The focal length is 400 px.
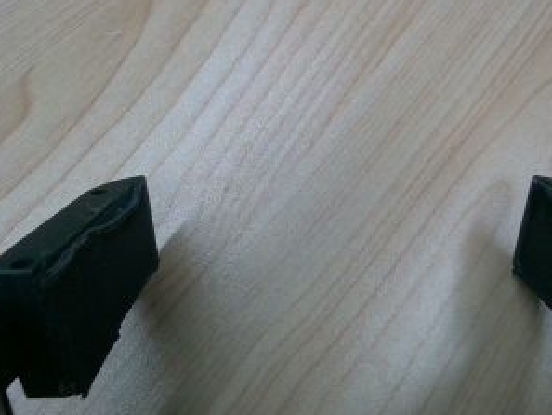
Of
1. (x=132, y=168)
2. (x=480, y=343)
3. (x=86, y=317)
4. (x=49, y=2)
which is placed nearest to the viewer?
(x=86, y=317)

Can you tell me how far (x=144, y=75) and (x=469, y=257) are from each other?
105mm

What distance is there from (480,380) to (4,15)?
174 millimetres

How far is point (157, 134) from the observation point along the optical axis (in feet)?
0.377

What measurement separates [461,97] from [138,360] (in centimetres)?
10.9

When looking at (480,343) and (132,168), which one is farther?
(132,168)

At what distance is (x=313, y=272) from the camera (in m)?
0.097

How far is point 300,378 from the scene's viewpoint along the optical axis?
88 mm

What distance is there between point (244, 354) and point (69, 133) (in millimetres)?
78

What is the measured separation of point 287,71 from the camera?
121mm

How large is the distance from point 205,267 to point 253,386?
2.9cm

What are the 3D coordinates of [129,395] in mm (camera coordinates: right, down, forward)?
(-32, 41, 89)

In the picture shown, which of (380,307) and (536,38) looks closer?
(380,307)

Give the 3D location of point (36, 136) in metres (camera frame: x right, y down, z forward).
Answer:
(-0.066, -0.020, 0.117)

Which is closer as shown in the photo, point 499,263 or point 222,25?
point 499,263

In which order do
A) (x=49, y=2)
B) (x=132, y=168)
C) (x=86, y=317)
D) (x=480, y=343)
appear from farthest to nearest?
1. (x=49, y=2)
2. (x=132, y=168)
3. (x=480, y=343)
4. (x=86, y=317)

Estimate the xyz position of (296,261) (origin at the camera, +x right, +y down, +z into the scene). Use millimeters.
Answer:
(5, 13, 98)

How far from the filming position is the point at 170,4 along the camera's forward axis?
0.135 meters

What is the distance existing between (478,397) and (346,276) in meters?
0.038

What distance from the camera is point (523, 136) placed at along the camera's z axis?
0.352 ft

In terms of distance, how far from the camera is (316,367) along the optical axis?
0.088m

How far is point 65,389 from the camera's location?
63mm

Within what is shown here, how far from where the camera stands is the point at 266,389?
8.8 cm
